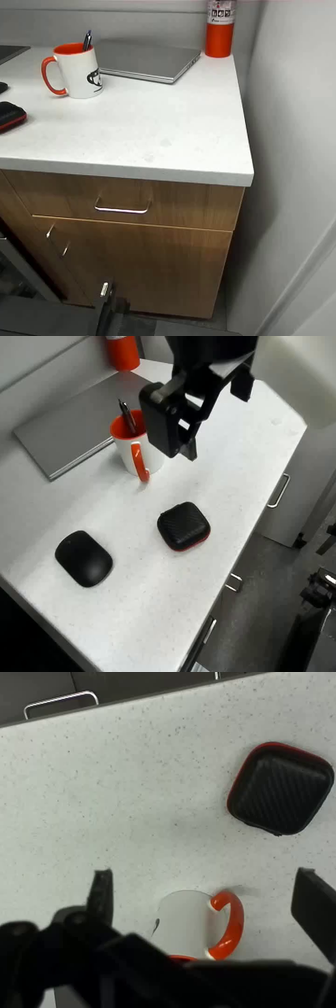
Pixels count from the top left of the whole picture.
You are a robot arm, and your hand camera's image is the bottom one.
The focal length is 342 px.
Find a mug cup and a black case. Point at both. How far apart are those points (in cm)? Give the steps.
Mug cup: at (186, 920), depth: about 35.6 cm
Black case: at (281, 791), depth: about 28.2 cm
Offset across the image: about 14.0 cm
Depth offset = 35.6 - 28.2 = 7.4 cm
Straight-line distance = sqrt(offset across the image^2 + depth offset^2) = sqrt(14.0^2 + 7.4^2) = 15.8 cm
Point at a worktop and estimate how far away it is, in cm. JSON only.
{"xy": [45, 826], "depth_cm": 39.8}
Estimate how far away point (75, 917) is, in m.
0.115
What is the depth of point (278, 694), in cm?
27.3
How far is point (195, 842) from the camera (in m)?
0.363
